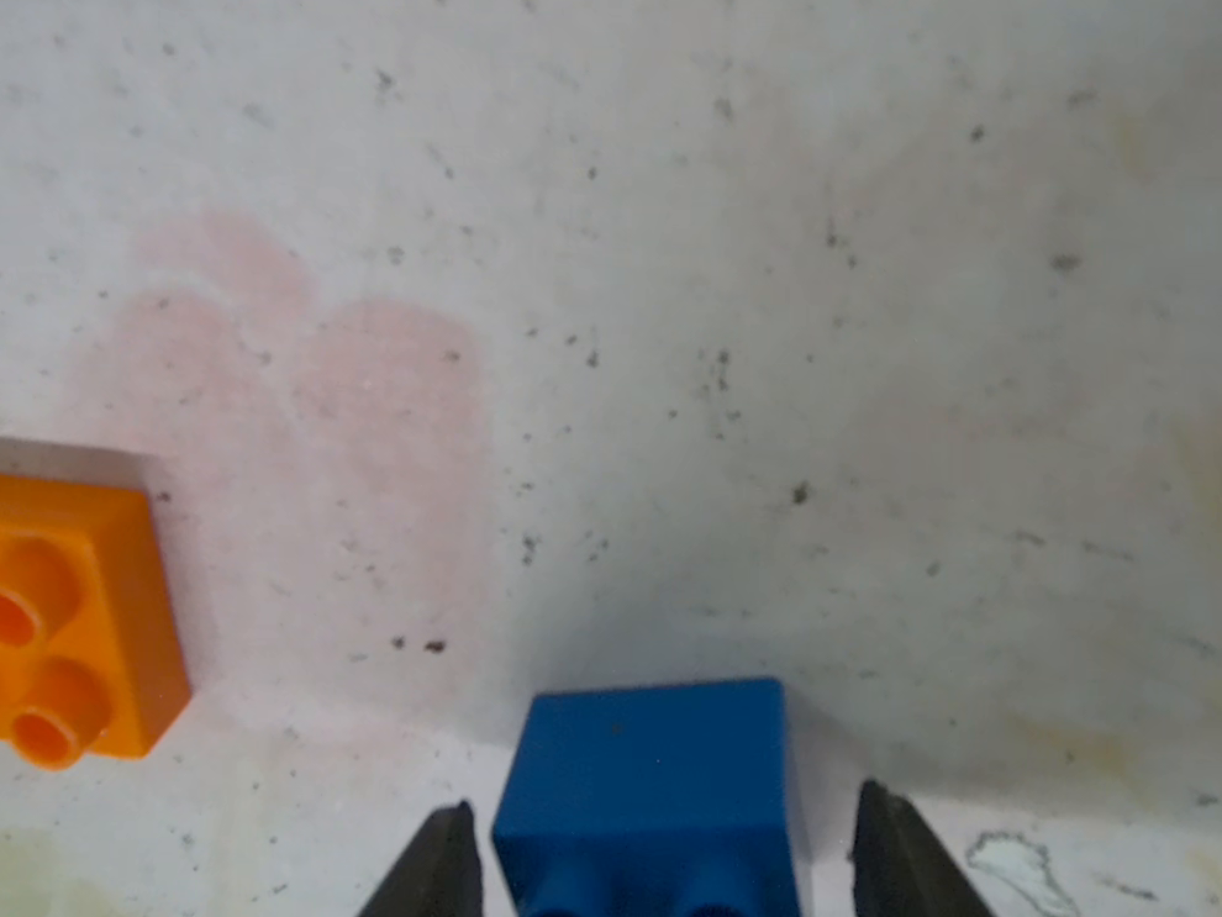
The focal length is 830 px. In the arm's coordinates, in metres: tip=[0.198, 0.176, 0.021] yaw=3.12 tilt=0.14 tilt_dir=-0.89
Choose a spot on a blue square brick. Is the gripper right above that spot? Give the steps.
Blue square brick: pixel (654, 859)
Going straight down, the gripper lands at: (665, 851)
Gap right in the picture ≈ -0.001 m
Gap up in the picture ≈ 0.008 m
Picture right, in the arm's axes = (cos(yaw), sin(yaw)) = (cos(3.12), sin(3.12)) = (-1.000, 0.022)
Picture up, in the arm's axes = (-sin(yaw), cos(yaw)) = (-0.022, -1.000)
Move = gap right × picture right + gap up × picture up = -0.001 × (-1.000, 0.022) + 0.008 × (-0.022, -1.000) = (0.001, -0.008) m
Goal = tip + move = (0.198, 0.176) + (0.001, -0.008) = (0.199, 0.168) m
Distance to move = √(0.001² + (-0.008)²) = 0.008 m
Lined up (within 0.02 m)? 0.008 < 0.02, so yes
